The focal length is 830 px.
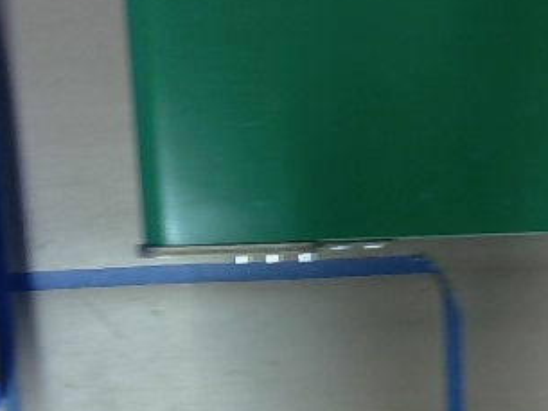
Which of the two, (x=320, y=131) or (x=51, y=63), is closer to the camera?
(x=320, y=131)

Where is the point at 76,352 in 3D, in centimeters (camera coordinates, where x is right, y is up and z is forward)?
(-10.5, -7.8, 43.7)

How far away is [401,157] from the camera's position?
0.361 meters

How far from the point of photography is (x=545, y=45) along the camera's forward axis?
35.9 cm

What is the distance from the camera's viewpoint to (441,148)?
36.1cm

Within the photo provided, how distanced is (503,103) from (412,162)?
4.6cm

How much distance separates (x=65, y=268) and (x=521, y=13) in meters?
0.253

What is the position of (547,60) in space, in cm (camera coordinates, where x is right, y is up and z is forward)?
(11.7, 6.2, 35.9)

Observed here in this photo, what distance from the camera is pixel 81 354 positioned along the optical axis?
43.7 cm

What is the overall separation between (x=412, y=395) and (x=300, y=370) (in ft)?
0.202

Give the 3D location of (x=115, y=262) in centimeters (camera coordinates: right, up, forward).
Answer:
(-8.2, -3.0, 43.4)

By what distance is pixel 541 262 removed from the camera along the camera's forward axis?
434 millimetres

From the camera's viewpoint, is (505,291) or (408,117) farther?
(505,291)

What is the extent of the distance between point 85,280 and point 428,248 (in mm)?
180

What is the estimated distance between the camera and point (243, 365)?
43.9 cm

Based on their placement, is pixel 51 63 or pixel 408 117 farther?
pixel 51 63

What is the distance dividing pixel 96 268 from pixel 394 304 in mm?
158

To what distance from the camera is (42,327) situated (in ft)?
1.423

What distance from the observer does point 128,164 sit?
43.1 centimetres

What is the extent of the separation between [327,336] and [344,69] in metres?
0.150

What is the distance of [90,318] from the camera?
0.435 m
